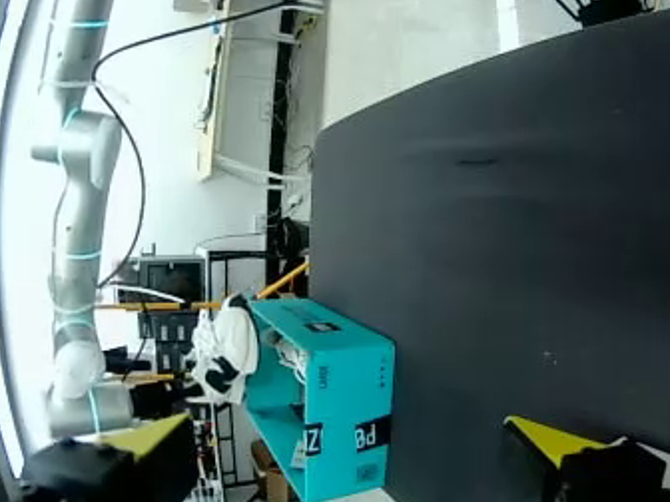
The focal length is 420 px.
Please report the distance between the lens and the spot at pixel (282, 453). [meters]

0.783

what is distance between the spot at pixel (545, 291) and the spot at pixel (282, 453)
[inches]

24.6

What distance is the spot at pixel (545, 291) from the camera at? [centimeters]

40.5

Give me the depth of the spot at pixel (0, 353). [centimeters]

252.5

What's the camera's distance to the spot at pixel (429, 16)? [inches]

69.1

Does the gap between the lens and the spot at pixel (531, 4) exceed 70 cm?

Yes

